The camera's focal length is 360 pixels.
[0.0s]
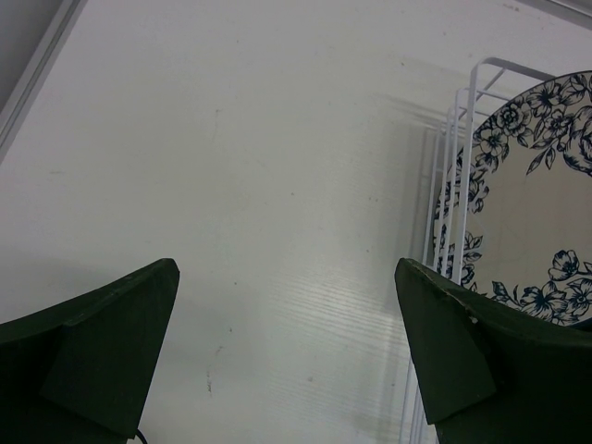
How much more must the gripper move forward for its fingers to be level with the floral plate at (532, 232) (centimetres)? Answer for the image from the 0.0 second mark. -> 9.8
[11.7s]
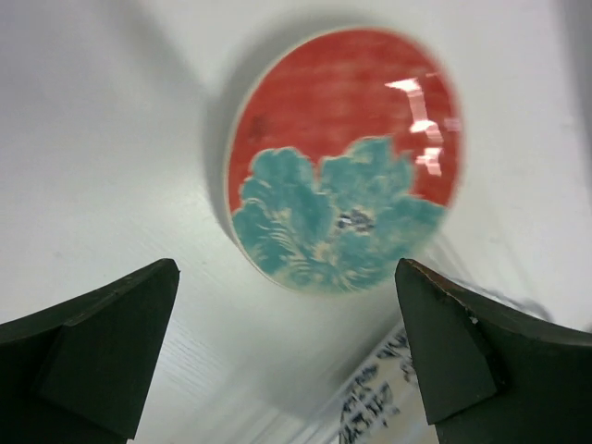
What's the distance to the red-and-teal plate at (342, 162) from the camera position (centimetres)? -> 28.9
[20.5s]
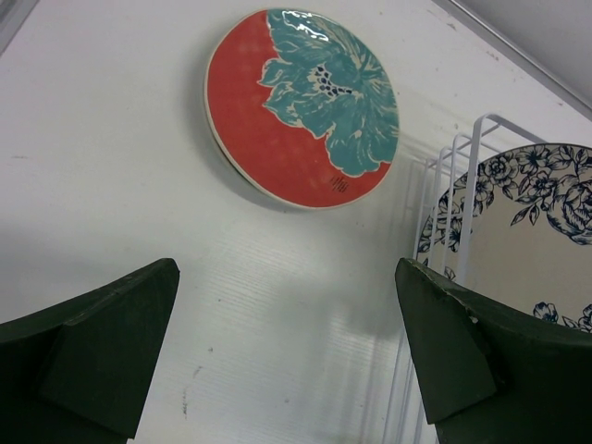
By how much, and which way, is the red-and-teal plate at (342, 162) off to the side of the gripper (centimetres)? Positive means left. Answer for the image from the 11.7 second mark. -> -4.1
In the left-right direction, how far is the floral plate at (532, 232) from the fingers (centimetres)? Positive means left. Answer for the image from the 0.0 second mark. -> -19.5
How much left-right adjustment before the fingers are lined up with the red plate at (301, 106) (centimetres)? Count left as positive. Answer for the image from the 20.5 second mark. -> -0.9
